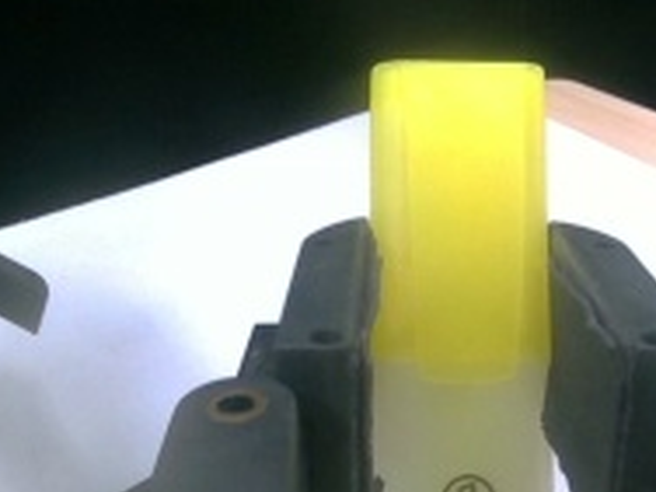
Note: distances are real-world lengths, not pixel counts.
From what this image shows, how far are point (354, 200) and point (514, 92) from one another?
0.360 m

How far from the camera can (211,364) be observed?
34.7cm

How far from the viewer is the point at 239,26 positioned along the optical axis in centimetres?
85.0

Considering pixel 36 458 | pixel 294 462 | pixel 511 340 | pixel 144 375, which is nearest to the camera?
pixel 294 462

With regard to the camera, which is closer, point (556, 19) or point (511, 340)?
point (511, 340)

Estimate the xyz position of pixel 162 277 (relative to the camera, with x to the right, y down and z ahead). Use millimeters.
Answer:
(-88, 17, 417)

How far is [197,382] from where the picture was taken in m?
0.339

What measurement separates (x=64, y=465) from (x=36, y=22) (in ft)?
1.879

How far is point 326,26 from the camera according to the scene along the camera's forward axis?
89.3 cm

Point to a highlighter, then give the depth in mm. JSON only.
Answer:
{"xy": [455, 347], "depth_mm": 96}

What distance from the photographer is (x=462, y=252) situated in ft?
0.318

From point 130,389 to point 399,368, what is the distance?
0.880 ft

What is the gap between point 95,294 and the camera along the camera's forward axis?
414 mm

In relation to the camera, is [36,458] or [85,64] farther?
[85,64]

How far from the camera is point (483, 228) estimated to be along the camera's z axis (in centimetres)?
9.7

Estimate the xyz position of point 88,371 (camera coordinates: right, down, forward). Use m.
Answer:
(-0.109, 0.058, 0.359)

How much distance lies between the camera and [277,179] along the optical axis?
0.495 meters
